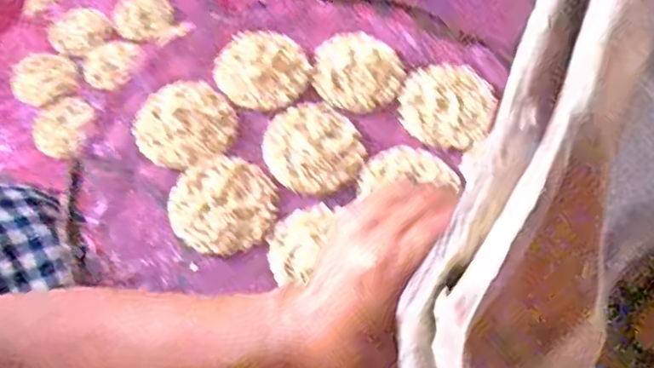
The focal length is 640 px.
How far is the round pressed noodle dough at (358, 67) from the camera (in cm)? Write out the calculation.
Endpoints: (312, 75), (406, 75)
Real span ≈ 8.0 cm
Span in pixels = 406 − 312 = 94 px
Distance from the camera = focal length × real span ÷ span in pixels = 640 × 8.0 ÷ 94 = 54.5 cm
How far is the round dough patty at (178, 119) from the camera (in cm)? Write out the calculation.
Endpoints: (132, 124), (238, 124)
Real span ≈ 8.5 cm
Span in pixels = 238 − 132 = 106 px
Distance from the camera = focal length × real span ÷ span in pixels = 640 × 8.5 ÷ 106 = 51.3 cm
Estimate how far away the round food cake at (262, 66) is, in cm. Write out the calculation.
Endpoints: (212, 70), (311, 70)
Real span ≈ 8.5 cm
Span in pixels = 311 − 212 = 99 px
Distance from the camera = focal length × real span ÷ span in pixels = 640 × 8.5 ÷ 99 = 54.9 cm
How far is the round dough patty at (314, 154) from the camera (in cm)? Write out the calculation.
Endpoints: (261, 148), (366, 149)
Real span ≈ 8.3 cm
Span in pixels = √((366 − 261)² + (149 − 148)²) = 105 px
Distance from the camera = focal length × real span ÷ span in pixels = 640 × 8.3 ÷ 105 = 50.6 cm
